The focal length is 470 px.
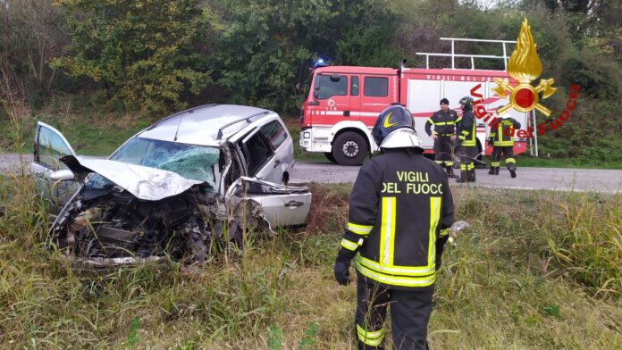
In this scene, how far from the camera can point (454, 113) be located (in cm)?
884

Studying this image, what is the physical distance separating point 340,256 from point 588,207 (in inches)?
128

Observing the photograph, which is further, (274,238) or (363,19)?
(363,19)

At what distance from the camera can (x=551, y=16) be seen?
19.2m

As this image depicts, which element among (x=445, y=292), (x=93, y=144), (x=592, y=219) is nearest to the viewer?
(x=445, y=292)

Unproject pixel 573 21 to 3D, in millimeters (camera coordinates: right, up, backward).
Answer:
(11070, 6468, -19625)

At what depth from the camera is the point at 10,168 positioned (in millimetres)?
4605

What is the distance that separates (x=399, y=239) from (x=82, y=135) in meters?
14.6

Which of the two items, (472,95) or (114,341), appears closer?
(114,341)

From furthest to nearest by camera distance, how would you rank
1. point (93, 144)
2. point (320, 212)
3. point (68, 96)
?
1. point (68, 96)
2. point (93, 144)
3. point (320, 212)

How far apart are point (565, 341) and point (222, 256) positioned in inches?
105

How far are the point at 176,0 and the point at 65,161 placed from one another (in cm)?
1303

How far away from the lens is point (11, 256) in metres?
3.77

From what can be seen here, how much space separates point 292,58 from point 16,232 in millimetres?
11985

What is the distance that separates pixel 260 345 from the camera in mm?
3092

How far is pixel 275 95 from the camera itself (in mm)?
16078

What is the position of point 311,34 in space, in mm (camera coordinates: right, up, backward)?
(15, 4706, -15547)

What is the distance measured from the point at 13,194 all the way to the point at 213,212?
1.97 m

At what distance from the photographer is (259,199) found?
4570 millimetres

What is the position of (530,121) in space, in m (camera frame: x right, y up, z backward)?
(6.16, 1.49, -13.05)

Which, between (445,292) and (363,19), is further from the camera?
(363,19)

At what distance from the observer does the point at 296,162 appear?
12.4m

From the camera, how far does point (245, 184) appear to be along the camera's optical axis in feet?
15.1
